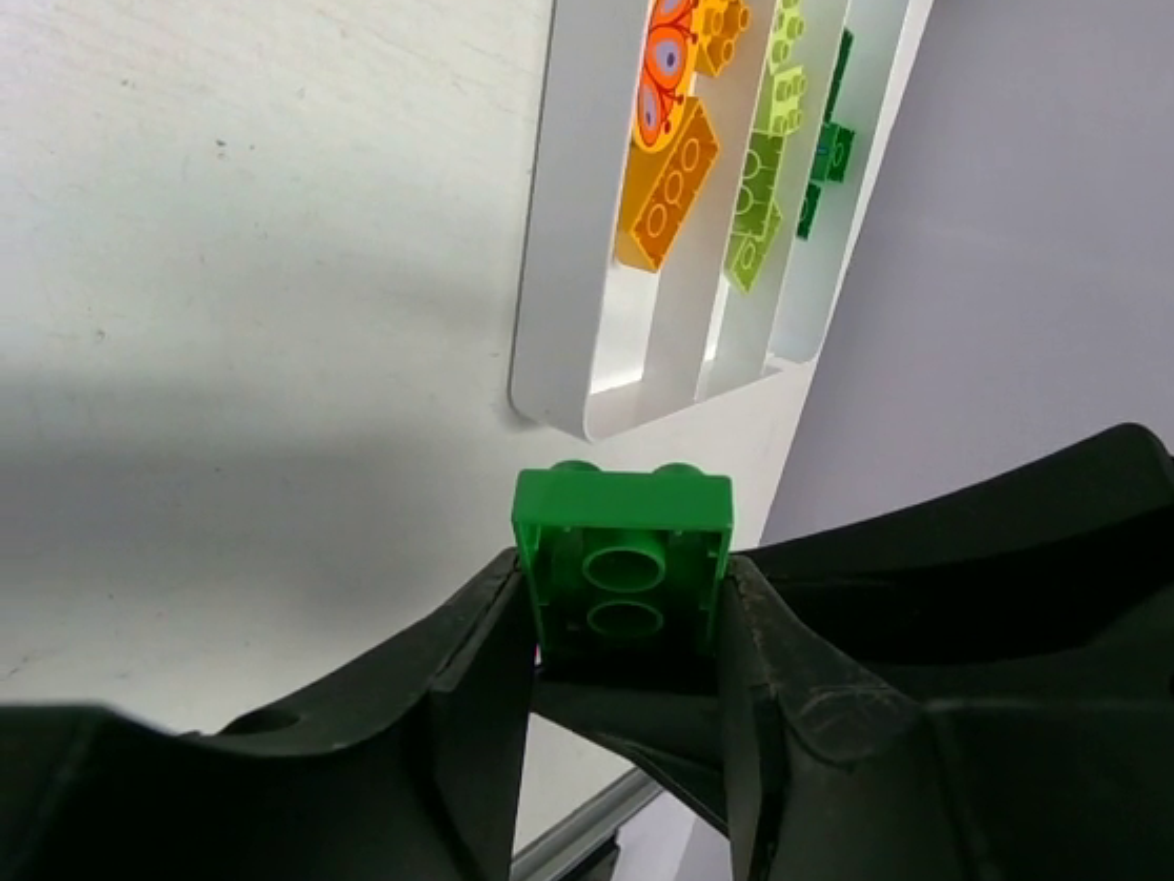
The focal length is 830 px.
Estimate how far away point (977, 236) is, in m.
0.658
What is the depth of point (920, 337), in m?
0.683
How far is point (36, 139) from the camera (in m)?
0.166
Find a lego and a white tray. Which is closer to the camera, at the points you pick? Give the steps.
Lego: at (623, 554), depth ≈ 13.1 cm
White tray: at (619, 345), depth ≈ 38.5 cm
Comparison: 13.1 < 38.5
Closer to the camera: lego
